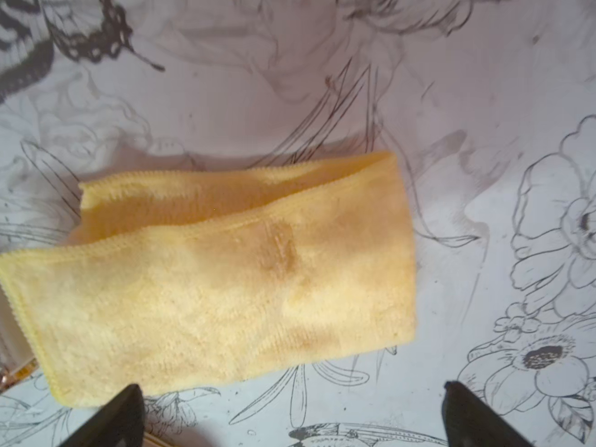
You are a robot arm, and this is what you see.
Question: How far back from the lens is the yellow cloth at <233, 276>?
Answer: 11.8 cm

Question: How long is the yellow cloth at <233, 276>?
Answer: 15.6 cm

Question: Is the yellow cloth at <233, 276> more than 6 cm wide, edge to edge? Reply YES or NO.
Answer: YES

